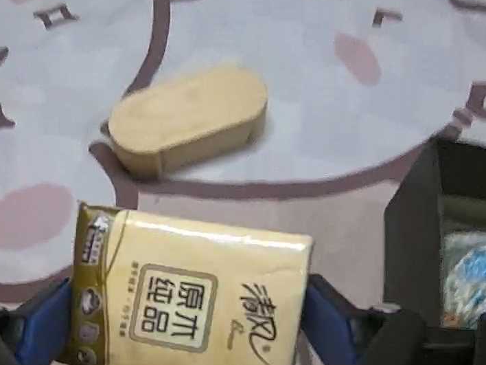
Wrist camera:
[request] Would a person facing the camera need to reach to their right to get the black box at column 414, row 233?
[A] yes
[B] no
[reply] [B]
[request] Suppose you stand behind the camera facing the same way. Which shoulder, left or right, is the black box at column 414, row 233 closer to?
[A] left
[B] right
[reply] [B]
